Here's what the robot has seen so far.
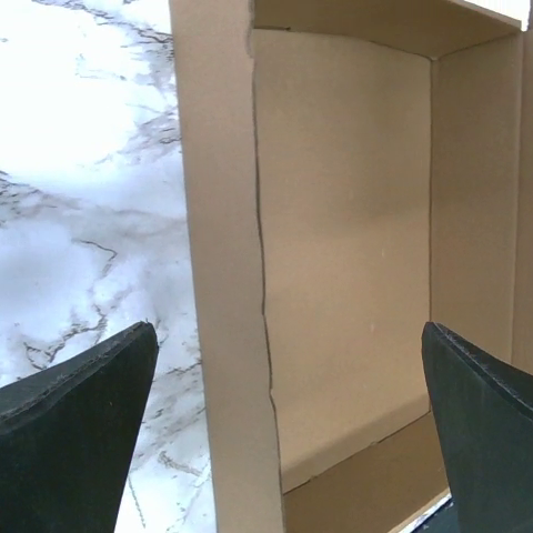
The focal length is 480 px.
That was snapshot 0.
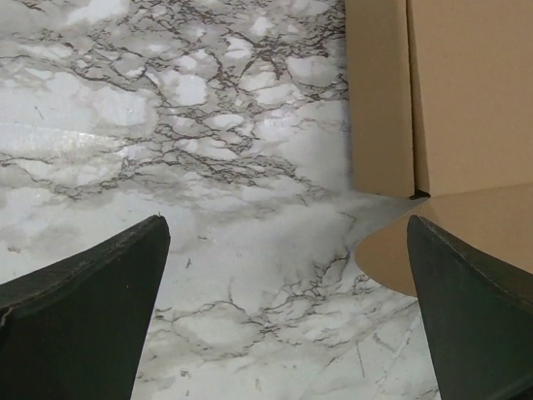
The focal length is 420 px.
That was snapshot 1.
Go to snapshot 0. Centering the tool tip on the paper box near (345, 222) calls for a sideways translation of 2.8 cm right.
